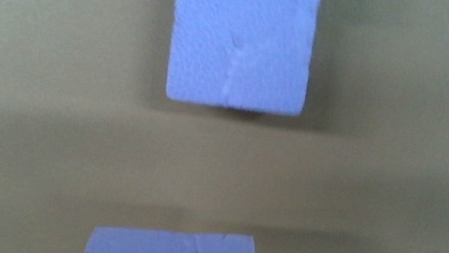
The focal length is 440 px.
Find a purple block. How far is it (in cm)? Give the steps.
Pixel: (245, 14)
Opposite edges: (174, 26), (312, 43)
Size in the image = sqrt((312 - 174)**2 + (43 - 26)**2) = 139 px
Actual size ~ 5.7 cm
Depth = focal length * actual size / size in the image = 440 * 5.7 / 139 = 18.0 cm
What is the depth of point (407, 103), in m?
0.24
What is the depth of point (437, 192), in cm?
25.0
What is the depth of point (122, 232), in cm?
16.2
